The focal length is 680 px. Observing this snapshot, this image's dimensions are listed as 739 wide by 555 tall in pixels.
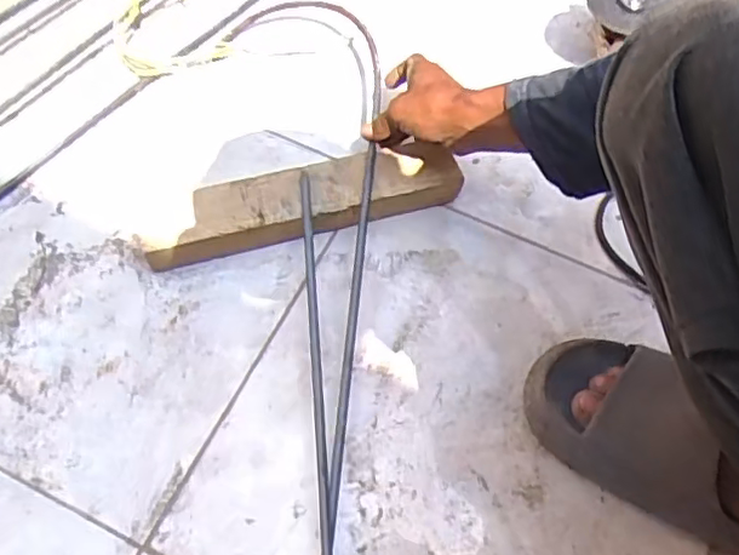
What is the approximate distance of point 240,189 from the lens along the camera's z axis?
644 millimetres

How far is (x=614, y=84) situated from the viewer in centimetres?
32.4

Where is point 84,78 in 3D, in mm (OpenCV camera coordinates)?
(-319, -223, 764)

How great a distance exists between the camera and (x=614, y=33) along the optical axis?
0.69 m

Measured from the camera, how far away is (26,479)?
545 millimetres

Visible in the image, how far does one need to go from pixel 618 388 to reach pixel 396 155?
293 mm

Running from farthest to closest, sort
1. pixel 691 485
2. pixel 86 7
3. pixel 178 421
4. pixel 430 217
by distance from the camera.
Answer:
pixel 86 7 > pixel 430 217 > pixel 178 421 > pixel 691 485

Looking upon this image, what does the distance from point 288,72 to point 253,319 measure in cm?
33.8

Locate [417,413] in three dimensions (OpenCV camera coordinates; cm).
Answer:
(4.1, 11.6, 58.3)

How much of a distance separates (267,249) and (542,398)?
28.4 cm

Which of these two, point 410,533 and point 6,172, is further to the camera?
point 6,172

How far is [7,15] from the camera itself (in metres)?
0.81

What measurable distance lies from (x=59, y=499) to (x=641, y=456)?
17.94 inches

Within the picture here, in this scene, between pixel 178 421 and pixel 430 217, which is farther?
pixel 430 217

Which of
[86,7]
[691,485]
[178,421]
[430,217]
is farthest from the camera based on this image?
[86,7]

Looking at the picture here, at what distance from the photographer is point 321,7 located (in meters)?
0.76

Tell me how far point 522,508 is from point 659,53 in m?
0.38

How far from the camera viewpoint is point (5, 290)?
621 millimetres

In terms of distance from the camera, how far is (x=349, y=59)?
79.9cm

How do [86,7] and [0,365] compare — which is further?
[86,7]

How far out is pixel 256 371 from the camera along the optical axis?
0.60 metres

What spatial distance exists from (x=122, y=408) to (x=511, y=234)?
0.39 metres

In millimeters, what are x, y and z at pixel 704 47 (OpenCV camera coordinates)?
(135, -93, 276)
